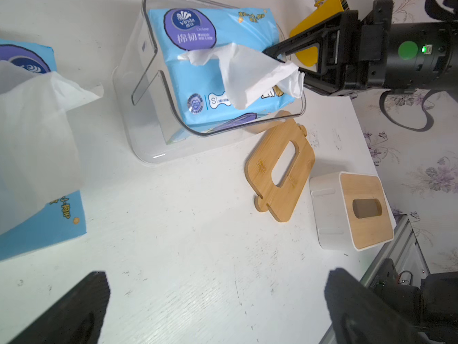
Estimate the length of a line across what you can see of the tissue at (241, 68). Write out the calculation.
Real size ≈ 4.7 cm
Edges: (230, 102), (249, 47)
Size in pixels = √((249 - 230)² + (102 - 47)²) = 58 px
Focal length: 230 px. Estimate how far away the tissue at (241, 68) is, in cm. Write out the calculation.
Distance from the camera = focal length · real size / size in pixels = 230 · 4.7 / 58 = 18.6 cm
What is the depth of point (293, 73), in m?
0.210
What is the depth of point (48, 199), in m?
0.107
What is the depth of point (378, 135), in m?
0.709
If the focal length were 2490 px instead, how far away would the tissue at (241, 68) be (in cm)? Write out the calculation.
Distance from the camera = focal length · real size / size in pixels = 2490 · 4.7 / 58 = 201.8 cm
